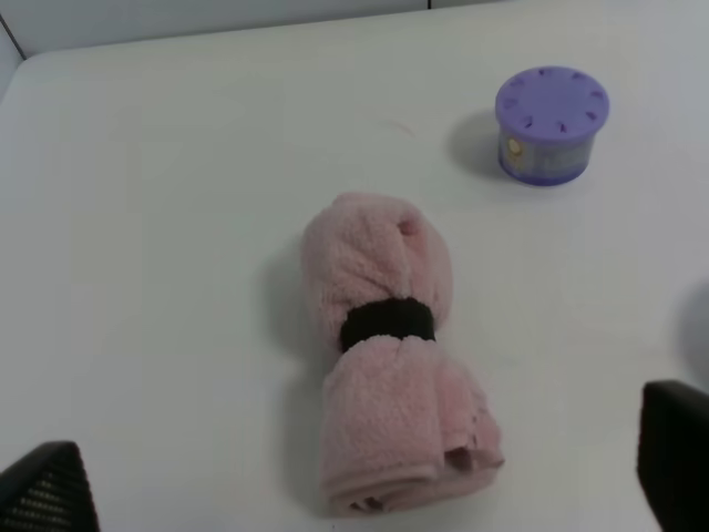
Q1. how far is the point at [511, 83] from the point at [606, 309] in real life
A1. Roughly 16.7 cm.

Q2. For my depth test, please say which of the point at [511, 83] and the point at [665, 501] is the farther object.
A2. The point at [511, 83].

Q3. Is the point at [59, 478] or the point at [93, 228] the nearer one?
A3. The point at [59, 478].

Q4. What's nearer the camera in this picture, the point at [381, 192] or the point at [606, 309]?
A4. The point at [606, 309].

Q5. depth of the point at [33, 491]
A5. Roughly 9.7 cm.

